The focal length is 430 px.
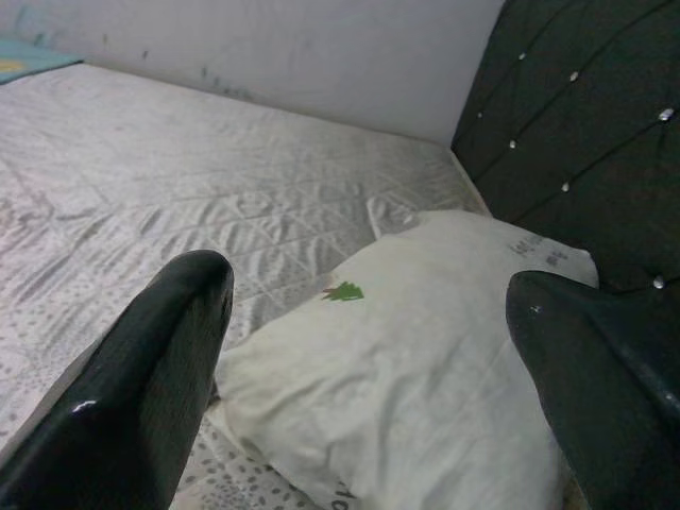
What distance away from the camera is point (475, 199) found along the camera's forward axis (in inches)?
44.67

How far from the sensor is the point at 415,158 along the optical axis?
50.89 inches

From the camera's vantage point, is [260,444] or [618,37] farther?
[618,37]

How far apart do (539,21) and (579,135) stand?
398mm

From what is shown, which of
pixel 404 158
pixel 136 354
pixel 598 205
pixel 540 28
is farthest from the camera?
pixel 404 158

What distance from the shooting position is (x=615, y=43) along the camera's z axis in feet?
2.449

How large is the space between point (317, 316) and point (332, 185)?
61.1cm

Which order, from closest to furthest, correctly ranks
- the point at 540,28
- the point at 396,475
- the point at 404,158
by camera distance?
the point at 396,475 < the point at 540,28 < the point at 404,158

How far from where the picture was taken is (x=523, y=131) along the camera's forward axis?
998mm

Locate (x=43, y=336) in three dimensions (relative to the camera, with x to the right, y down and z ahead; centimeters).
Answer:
(-34.8, 9.5, 49.6)

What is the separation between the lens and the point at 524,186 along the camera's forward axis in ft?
3.118

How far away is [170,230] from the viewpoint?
28.42 inches

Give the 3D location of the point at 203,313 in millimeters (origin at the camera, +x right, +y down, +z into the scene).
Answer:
(-27, 11, 82)

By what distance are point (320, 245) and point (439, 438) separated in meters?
0.491

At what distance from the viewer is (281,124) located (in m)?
1.280

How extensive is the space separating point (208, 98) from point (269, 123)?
23.3 cm

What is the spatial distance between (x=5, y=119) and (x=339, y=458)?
1016mm

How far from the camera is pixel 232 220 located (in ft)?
2.594

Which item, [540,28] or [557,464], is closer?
[557,464]

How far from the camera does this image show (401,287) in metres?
0.467

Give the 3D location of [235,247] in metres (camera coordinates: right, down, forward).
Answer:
(-0.183, -0.012, 0.725)

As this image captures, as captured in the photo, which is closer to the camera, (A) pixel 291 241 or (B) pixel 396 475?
(B) pixel 396 475

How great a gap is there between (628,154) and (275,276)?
584 millimetres
